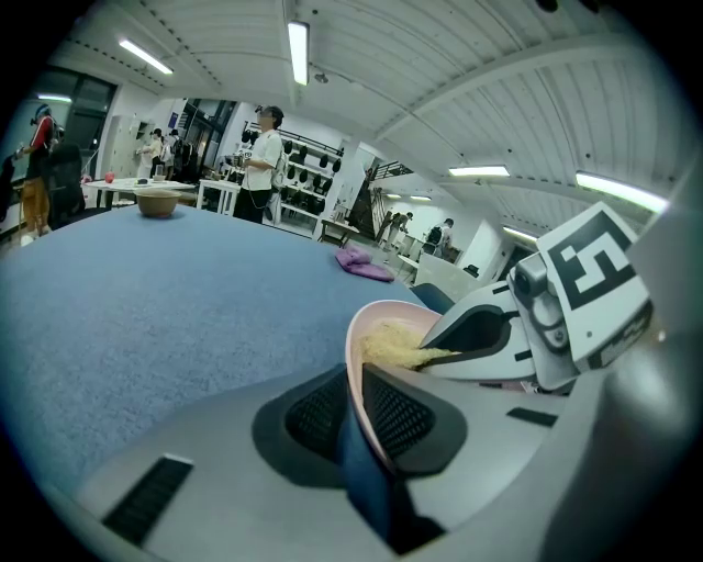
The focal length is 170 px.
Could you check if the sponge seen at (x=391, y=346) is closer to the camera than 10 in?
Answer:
yep
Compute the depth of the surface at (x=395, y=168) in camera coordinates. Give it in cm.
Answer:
412.5 cm
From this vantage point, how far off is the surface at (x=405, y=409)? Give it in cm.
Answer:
6.3 cm
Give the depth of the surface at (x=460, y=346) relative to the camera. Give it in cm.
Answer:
14.2 cm
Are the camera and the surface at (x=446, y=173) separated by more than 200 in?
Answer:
nope
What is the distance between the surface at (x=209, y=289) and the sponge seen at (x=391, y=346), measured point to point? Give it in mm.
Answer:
200 mm
